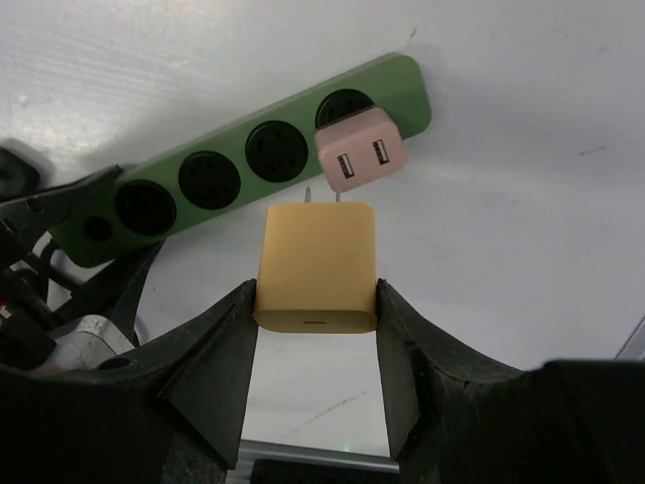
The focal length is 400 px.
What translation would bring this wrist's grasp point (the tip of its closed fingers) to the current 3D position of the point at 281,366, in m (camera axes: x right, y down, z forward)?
(-0.037, 0.092, 0.197)

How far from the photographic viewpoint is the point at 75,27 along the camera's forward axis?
0.746ft

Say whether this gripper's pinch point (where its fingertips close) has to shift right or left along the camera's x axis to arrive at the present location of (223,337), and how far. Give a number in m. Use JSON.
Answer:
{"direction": "left", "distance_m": 0.021}

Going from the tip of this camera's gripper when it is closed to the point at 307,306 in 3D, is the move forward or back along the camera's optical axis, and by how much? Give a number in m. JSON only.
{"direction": "back", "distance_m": 0.020}

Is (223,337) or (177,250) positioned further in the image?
(177,250)

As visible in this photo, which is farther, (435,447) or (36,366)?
(36,366)

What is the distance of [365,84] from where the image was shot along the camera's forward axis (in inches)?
8.79

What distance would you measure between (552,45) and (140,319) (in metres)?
0.35

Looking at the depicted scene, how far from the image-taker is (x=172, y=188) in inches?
9.52

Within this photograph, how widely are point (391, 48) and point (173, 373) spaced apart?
22.9 centimetres

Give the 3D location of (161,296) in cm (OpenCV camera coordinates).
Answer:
(-13.2, 4.5, 30.9)

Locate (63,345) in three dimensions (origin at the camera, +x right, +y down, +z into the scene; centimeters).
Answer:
(-7.9, 3.1, 11.6)

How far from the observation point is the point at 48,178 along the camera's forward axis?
0.869 feet

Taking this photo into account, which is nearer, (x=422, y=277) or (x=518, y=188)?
(x=518, y=188)

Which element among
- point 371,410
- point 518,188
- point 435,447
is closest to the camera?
point 435,447

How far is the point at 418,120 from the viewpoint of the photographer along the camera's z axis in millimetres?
230

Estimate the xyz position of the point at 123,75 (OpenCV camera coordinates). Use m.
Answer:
(-0.126, -0.100, 0.239)

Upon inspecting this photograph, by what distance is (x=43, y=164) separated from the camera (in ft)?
0.85

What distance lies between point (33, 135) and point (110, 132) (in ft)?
0.16

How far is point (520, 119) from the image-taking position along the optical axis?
10.31 inches

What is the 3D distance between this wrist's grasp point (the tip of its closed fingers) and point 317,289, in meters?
0.02

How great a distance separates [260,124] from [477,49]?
141mm

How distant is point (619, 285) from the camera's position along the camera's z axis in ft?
1.07

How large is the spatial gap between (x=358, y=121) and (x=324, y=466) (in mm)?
351

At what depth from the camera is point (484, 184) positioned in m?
0.28

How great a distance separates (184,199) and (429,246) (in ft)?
0.58

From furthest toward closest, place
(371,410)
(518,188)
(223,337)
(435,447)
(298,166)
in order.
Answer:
(371,410) > (518,188) > (298,166) > (223,337) > (435,447)
